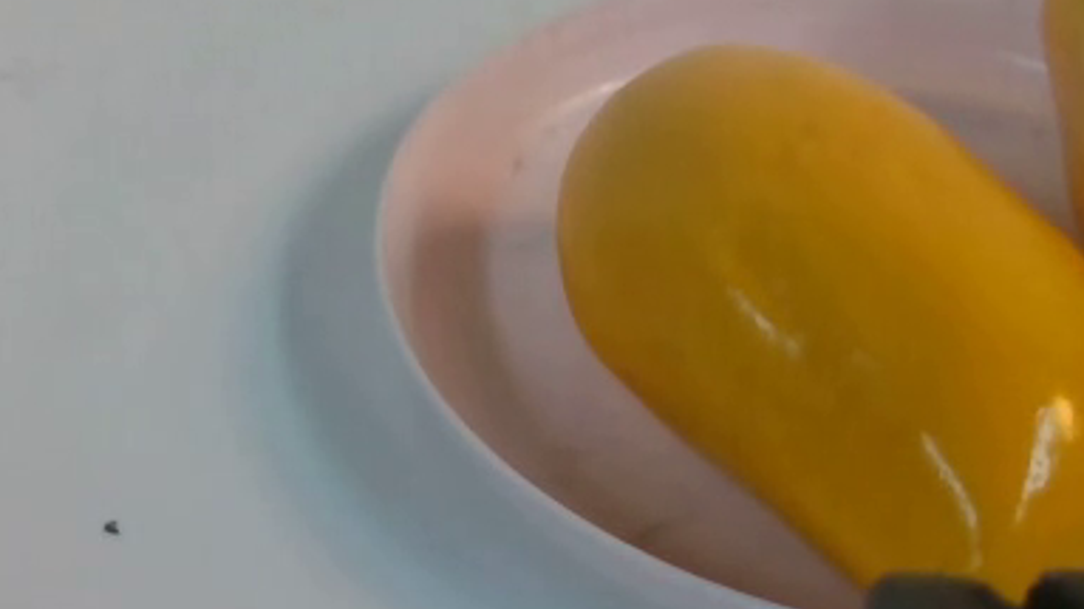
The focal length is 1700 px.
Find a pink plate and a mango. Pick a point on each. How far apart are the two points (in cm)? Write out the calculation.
Pink plate: pixel (615, 488), depth ≈ 29.0 cm
Mango: pixel (816, 287), depth ≈ 24.5 cm
Difference across the image ≈ 3.9 cm
Depth difference = 29.0 - 24.5 = 4.5 cm
Distance = sqrt(difference across the image^2 + depth difference^2) = sqrt(3.9^2 + 4.5^2) = 6.0 cm
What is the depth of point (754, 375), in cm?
24.8
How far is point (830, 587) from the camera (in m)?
0.269
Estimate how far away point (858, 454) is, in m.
0.235
